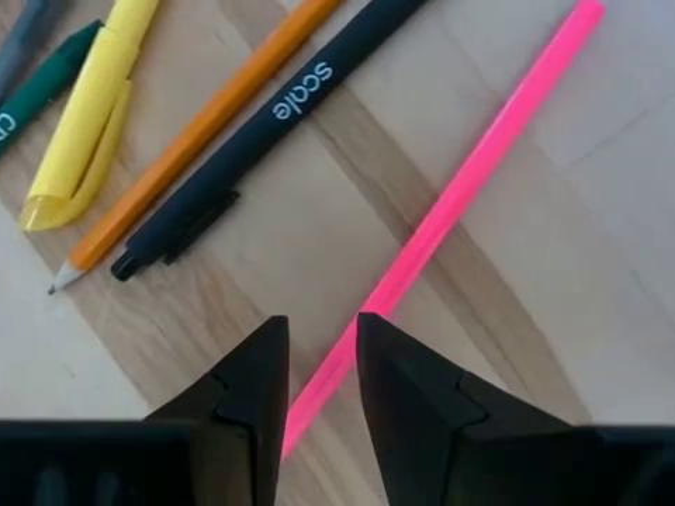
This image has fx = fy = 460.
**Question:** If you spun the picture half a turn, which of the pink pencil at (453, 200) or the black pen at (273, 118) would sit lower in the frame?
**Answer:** the black pen

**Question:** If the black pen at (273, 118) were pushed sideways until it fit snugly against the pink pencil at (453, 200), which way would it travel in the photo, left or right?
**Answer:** right

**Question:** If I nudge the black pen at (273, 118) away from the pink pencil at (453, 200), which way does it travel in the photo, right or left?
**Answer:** left

